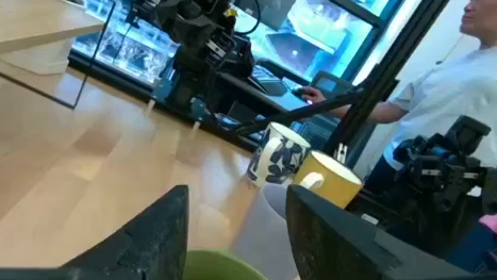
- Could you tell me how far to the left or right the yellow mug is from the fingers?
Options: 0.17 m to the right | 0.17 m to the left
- 0.17 m to the right
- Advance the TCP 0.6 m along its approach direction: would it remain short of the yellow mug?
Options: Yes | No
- No
